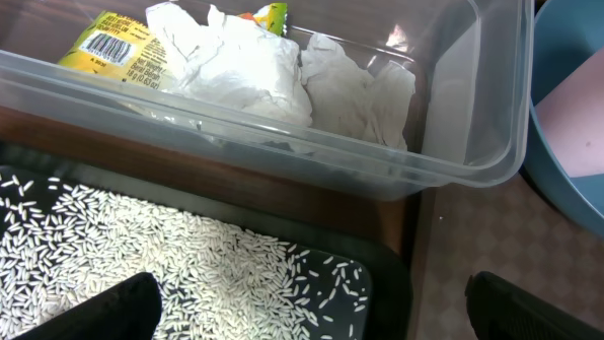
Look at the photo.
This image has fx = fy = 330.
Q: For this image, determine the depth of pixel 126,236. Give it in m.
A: 0.198 m
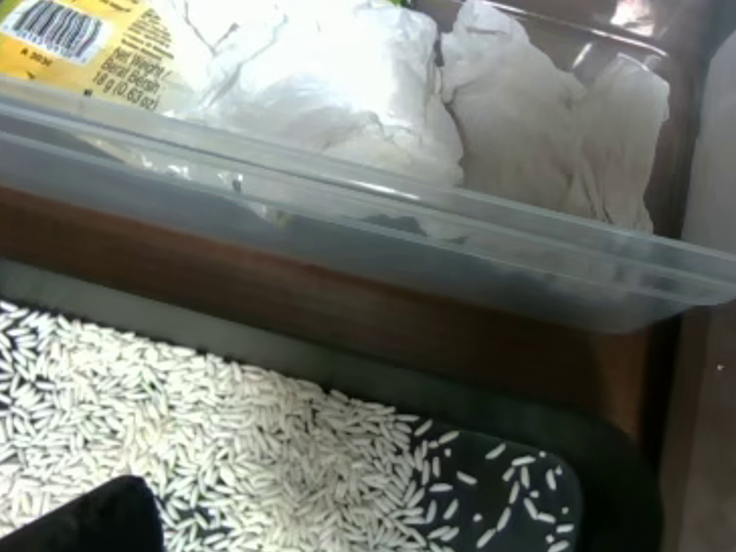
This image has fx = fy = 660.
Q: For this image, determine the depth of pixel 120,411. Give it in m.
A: 0.207 m
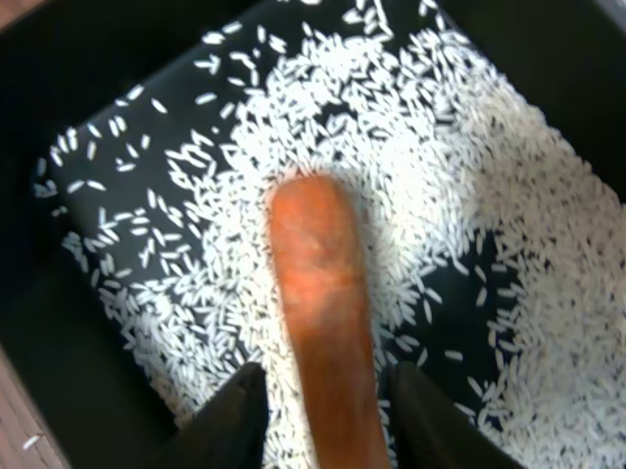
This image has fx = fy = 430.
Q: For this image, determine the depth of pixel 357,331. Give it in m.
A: 0.123 m
